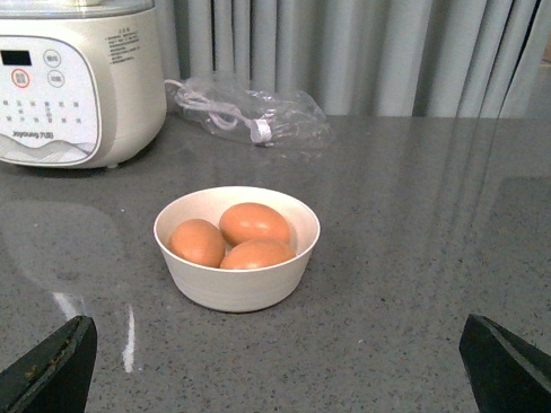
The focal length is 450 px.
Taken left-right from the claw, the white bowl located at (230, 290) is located 0.010 metres left.
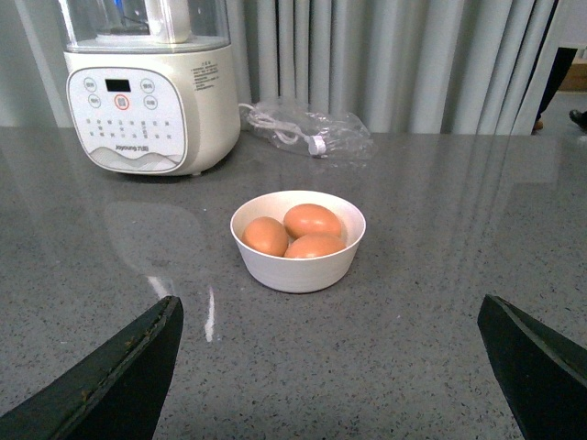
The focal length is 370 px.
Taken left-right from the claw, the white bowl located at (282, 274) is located 0.018 metres left.
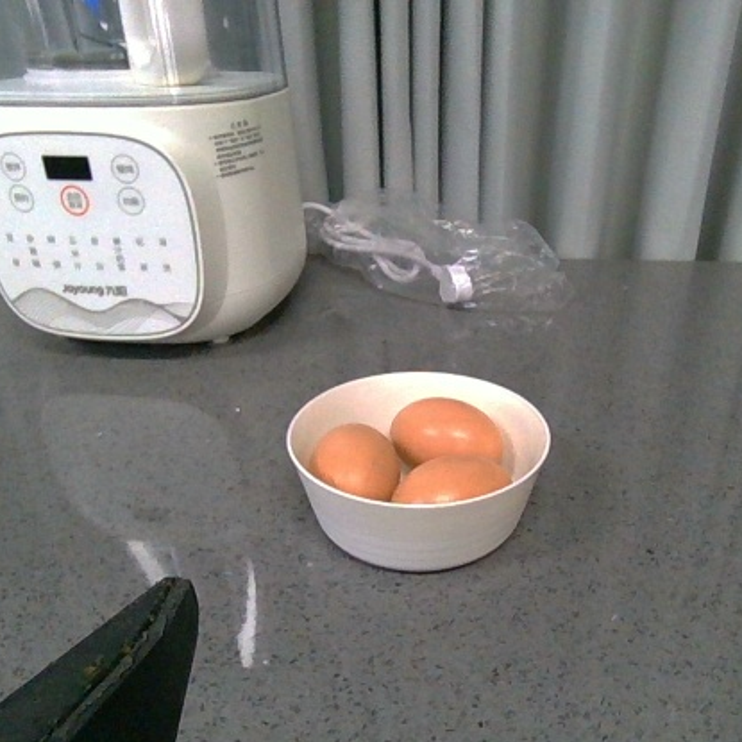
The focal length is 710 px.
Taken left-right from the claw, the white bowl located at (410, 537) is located 0.010 metres left.
